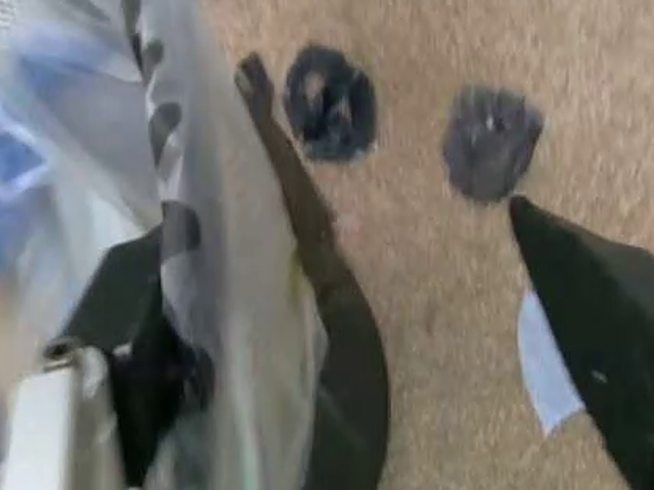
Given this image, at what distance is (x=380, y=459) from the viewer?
1.094 feet

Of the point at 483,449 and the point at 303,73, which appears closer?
the point at 483,449

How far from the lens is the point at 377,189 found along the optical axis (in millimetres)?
366

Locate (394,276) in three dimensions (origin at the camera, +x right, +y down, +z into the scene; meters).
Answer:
(0.046, 0.016, 0.352)

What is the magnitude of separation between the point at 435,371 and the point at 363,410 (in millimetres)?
52

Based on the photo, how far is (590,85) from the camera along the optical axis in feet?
1.067

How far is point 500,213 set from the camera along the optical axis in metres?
0.334

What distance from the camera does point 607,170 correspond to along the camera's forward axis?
0.314 m

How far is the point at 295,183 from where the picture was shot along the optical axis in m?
0.393

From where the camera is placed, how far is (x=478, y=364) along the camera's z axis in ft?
1.058

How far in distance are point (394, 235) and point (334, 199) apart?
50 millimetres

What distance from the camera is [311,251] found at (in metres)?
0.377

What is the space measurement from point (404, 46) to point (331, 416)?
0.205 meters

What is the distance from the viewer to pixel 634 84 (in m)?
0.316

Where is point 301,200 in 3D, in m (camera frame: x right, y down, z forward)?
(-0.020, -0.025, 0.387)

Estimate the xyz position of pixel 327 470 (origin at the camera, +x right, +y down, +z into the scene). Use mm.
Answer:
(0, 111, 338)

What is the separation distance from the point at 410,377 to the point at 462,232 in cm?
7.9

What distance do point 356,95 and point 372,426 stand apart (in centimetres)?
17.9

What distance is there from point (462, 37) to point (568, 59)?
0.069 meters

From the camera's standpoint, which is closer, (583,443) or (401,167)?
(583,443)
